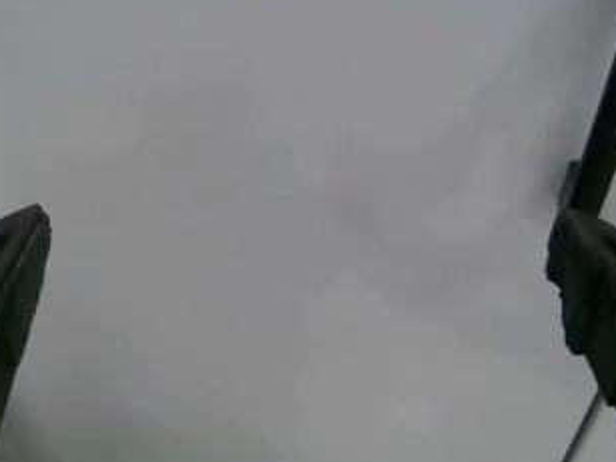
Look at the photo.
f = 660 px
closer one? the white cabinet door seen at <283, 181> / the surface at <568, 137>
That's the surface at <568, 137>.

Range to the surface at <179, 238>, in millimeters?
It's roughly 321 millimeters from the lens.

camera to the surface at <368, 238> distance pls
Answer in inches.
I'd estimate 11.5 inches.

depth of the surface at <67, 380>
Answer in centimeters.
About 43.1 centimeters from the camera.

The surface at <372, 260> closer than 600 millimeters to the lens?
yes

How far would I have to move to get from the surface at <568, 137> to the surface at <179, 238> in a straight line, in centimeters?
Straight line: 18.0 centimeters.

